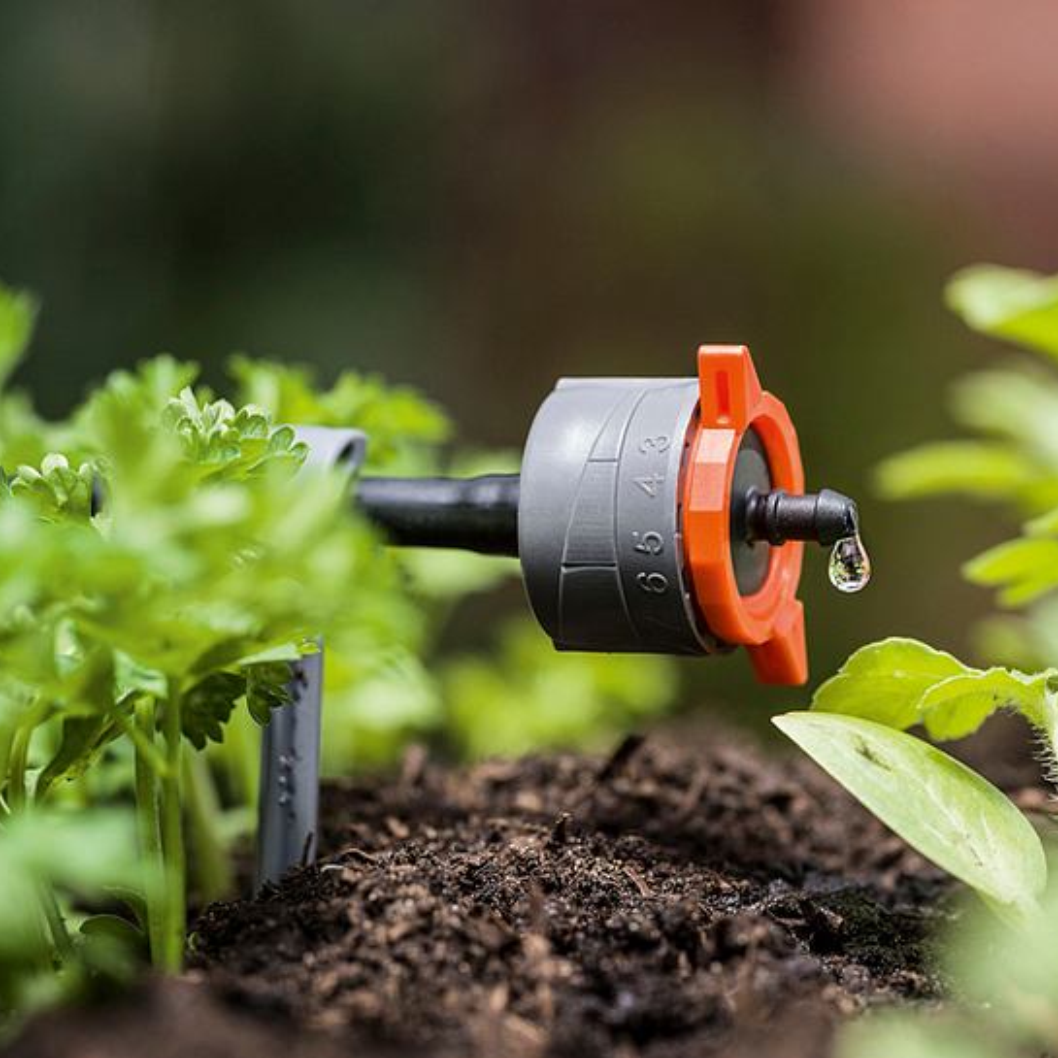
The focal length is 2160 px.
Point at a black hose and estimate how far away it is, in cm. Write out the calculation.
Pixel: (445, 511)
Endpoints: (356, 503), (517, 519)
Size in pixels = √((517 − 356)² + (519 − 503)²) = 162 px
Real size ≈ 1.5 cm
Distance = focal length × real size ÷ size in pixels = 2160 × 1.5 ÷ 162 = 20.0 cm
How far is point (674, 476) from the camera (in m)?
0.189
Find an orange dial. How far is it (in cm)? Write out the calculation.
Pixel: (713, 517)
Endpoints: (721, 346), (763, 680)
Size in pixels = √((763 − 721)² + (680 − 346)²) = 337 px
Real size ≈ 3.0 cm
Distance = focal length × real size ÷ size in pixels = 2160 × 3.0 ÷ 337 = 19.2 cm
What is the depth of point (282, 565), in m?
0.156
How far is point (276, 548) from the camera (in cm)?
15.7
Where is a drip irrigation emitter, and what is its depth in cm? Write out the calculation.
Pixel: (606, 544)
Endpoints: (268, 725), (798, 451)
Size in pixels = √((798 − 268)² + (725 − 451)²) = 597 px
Real size ≈ 5.4 cm
Distance = focal length × real size ÷ size in pixels = 2160 × 5.4 ÷ 597 = 19.5 cm
